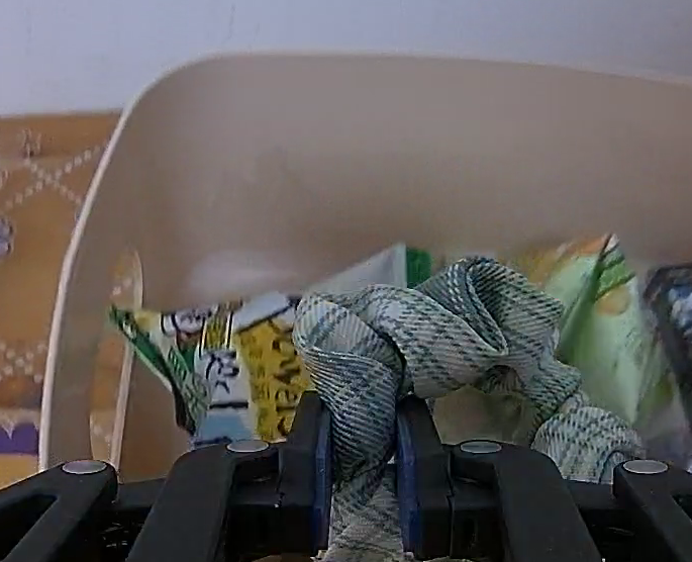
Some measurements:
what is distance of the beige plastic bin @ column 569, row 97 to the camera
Use centimeters. Round it. Say it as you would aloud.
twenty-seven centimetres
Determine the distance from the beige plastic bin @ column 569, row 97 to the surface at column 233, row 45. Use centimeters. Round it. Say it as you would aloud.
eighteen centimetres
Which is further off, the surface at column 234, row 385 or the surface at column 16, row 59?
the surface at column 16, row 59
Tell me how far into the scene the surface at column 654, row 281 sits, measured from the camera. Use centimeters. Round it. Say it as you would aloud.
thirty-two centimetres
Find the depth of the surface at column 233, row 45. Use centimeters. Round it. Say it as you would aloud.
thirty-seven centimetres
What depth does the camera see the surface at column 249, row 153 at in centimeters? Round it. Say it as you would aloud.
twenty-eight centimetres
